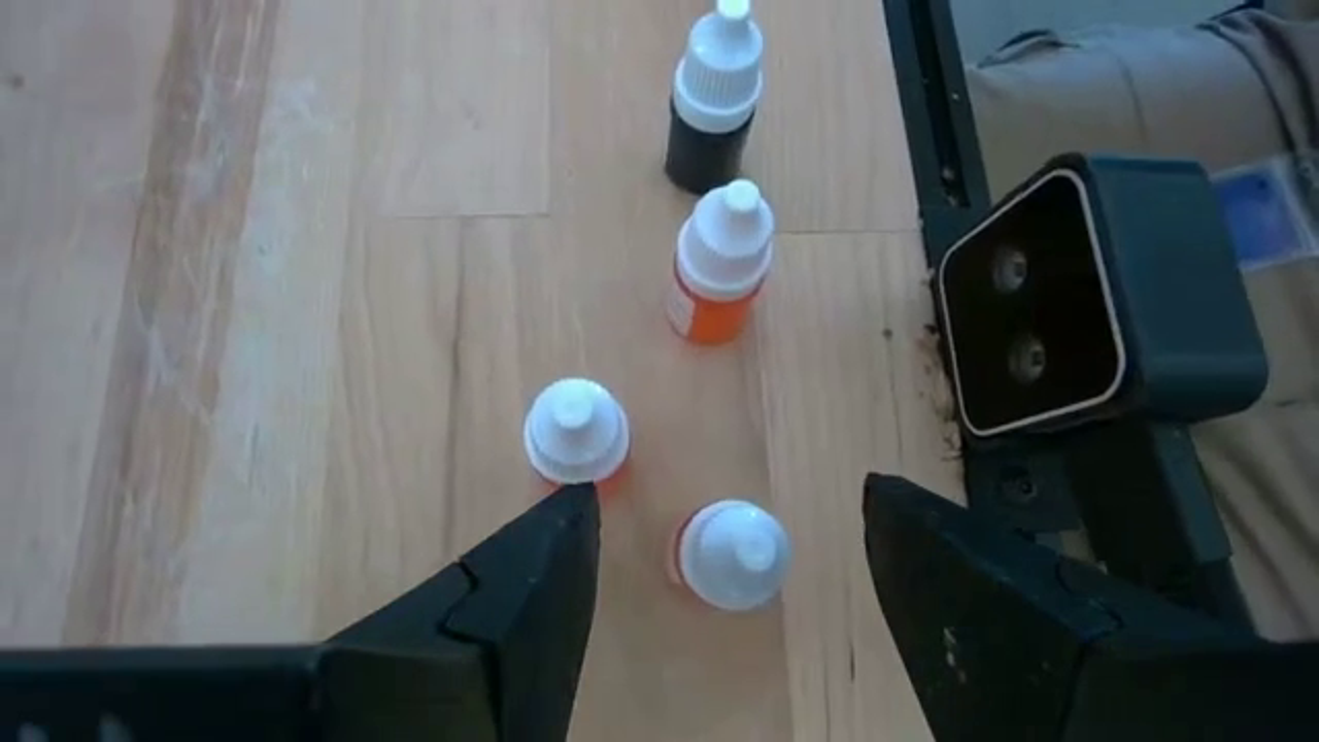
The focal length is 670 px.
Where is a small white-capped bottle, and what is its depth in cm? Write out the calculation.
Position in the image: (730, 543)
Edges: (693, 516), (773, 596)
Apparent size = √((773 - 693)² + (596 - 516)²) = 113 px
True size ≈ 1.8 cm
Depth = focal length · true size / apparent size = 670 · 1.8 / 113 = 10.7 cm
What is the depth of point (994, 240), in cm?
13.2
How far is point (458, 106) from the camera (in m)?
0.167
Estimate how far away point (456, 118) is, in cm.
16.6
